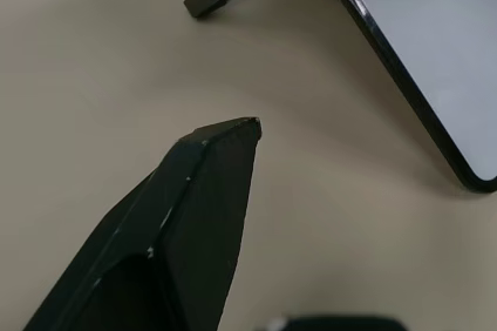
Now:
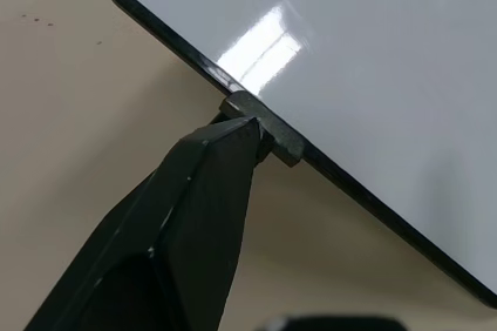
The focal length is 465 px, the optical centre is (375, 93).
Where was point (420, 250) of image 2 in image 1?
[413, 105]
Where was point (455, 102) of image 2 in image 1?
out of view
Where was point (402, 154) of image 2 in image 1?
[421, 13]
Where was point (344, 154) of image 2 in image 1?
out of view
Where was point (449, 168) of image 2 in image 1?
[462, 46]
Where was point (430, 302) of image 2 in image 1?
[408, 171]
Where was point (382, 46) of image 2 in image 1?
out of view
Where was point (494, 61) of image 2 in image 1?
out of view
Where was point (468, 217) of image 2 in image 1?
[468, 96]
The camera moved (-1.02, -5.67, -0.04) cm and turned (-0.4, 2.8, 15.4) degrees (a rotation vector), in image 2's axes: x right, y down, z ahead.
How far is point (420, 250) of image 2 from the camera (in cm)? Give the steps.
Match in image 1: (413, 105)
Lens distortion: small
Corrected for the turn = (413, 105) rotated by (0.4, -2.8, -15.4) degrees = (392, 94)
Disparity in y = 94 - 250 = -156 px
Pixels from centre = 94 - 93 = 1 px
Depth = (focal length × move down - pixels from centre × move ahead) / disparity = (465 × (-5.67) - 1 × (-0.04)) / (-156) = (-2636.55 - (-0.04)) / (-156) = -2636.51 / (-156) = 16.9 cm
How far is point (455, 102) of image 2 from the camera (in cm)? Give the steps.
Match in image 1: out of view, so can't triangulate
Depth ≈ 19.7 cm
